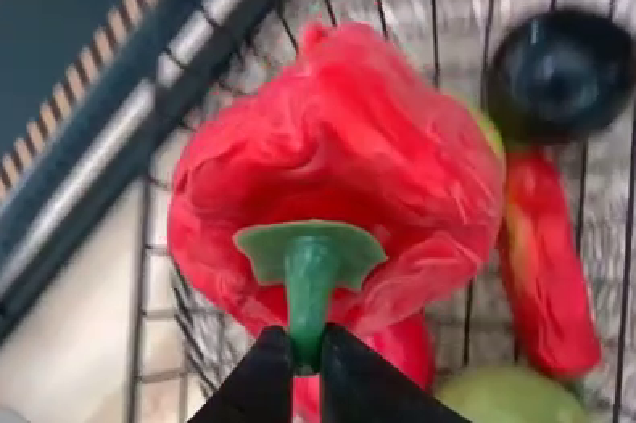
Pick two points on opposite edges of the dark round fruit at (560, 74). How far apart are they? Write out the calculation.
True size ≈ 5.7 cm
Opposite edges: (555, 10), (567, 141)
Apparent size = √((567 − 555)² + (141 − 10)²) = 132 px
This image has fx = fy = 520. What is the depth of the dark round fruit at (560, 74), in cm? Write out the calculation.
Depth = focal length × true size / apparent size = 520 × 5.7 / 132 = 22.5 cm
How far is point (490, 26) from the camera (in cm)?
29.6
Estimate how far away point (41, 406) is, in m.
0.401
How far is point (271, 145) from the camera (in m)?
0.098
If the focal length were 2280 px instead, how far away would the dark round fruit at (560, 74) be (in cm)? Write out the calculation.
Depth = focal length × true size / apparent size = 2280 × 5.7 / 132 = 98.5 cm
